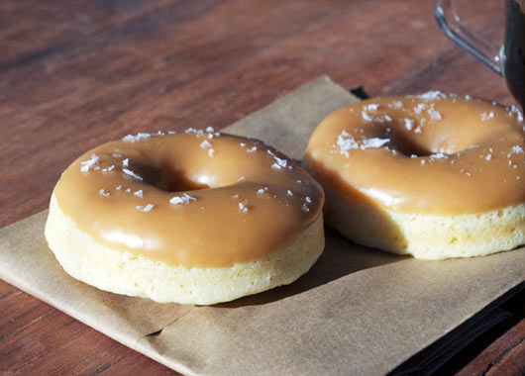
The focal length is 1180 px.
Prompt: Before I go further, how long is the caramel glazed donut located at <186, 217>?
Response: The overall length of the caramel glazed donut located at <186, 217> works out to 8.3 cm.

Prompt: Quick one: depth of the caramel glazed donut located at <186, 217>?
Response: From the viewpoint of this photo, the caramel glazed donut located at <186, 217> is 35.1 cm away.

